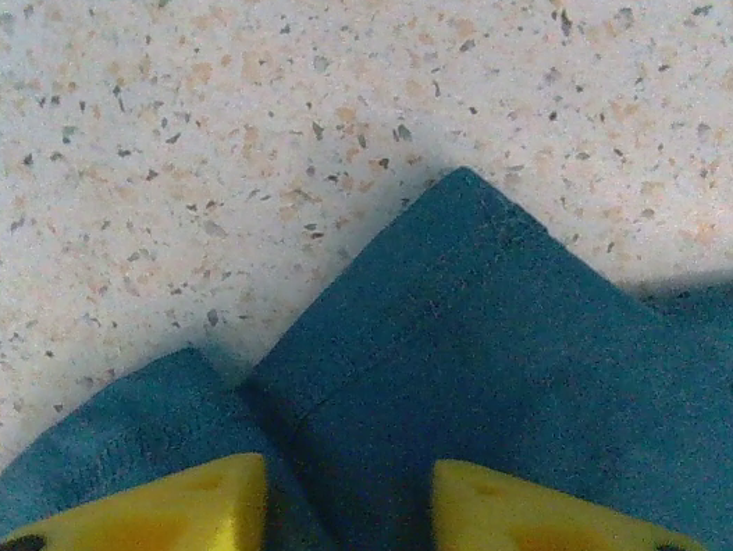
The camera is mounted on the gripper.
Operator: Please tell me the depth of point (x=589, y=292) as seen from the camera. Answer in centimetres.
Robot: Depth: 10.8 cm.
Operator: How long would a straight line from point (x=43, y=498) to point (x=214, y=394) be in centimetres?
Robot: Estimated: 3.9 cm.
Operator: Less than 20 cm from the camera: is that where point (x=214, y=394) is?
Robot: yes
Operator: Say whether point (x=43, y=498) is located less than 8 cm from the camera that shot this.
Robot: no
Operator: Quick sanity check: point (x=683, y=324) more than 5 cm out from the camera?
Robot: yes
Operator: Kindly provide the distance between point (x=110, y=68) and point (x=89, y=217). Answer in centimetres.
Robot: Around 3.1 cm.
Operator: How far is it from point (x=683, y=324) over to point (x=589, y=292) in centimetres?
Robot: Roughly 2.1 cm in a straight line.
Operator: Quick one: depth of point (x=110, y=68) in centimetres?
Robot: About 10.7 cm from the camera.
